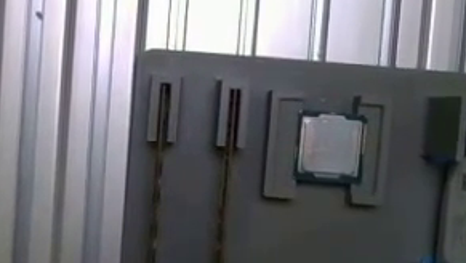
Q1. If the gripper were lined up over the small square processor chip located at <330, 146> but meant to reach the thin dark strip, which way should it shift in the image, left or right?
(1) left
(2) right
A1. (1) left

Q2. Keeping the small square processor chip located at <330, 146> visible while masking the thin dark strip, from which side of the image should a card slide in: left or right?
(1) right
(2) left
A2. (2) left

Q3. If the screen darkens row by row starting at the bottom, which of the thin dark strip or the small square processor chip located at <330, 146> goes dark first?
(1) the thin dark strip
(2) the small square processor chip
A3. (1) the thin dark strip

